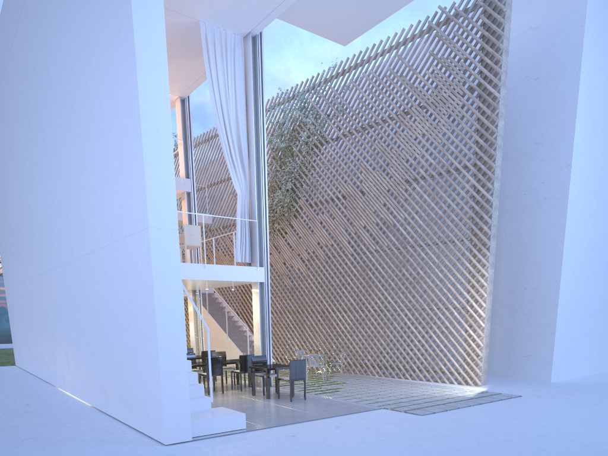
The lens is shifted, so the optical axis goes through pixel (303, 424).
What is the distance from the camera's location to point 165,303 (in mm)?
3134

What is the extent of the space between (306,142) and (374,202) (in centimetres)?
173

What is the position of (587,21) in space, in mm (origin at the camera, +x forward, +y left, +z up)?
(5260, -3053, 4343)

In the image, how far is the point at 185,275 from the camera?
5101mm

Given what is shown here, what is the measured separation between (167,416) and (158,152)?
162cm

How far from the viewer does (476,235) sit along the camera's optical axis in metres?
5.59

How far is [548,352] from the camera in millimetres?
6054

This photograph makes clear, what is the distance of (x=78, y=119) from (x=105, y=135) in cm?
75

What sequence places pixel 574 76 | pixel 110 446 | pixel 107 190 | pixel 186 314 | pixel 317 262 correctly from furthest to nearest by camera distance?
pixel 186 314
pixel 317 262
pixel 574 76
pixel 107 190
pixel 110 446

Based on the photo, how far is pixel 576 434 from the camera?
11.4ft

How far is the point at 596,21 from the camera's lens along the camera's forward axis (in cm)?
536

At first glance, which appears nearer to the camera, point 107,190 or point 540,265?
point 107,190

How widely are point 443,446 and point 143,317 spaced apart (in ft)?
7.14

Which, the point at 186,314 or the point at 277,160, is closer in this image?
the point at 277,160

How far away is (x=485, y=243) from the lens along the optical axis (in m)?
5.53

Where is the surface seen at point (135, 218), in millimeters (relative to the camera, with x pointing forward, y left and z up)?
(3158, 1092, 1333)

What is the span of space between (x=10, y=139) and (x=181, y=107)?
2.24m

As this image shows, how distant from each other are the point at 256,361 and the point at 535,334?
3547mm

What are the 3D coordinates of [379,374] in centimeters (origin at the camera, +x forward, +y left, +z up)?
(706, -109, 72)

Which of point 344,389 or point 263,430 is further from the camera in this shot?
point 344,389

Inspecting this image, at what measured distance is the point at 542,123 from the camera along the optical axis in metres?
5.74

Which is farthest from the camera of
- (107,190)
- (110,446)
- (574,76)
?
(574,76)

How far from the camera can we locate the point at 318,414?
4.22 metres
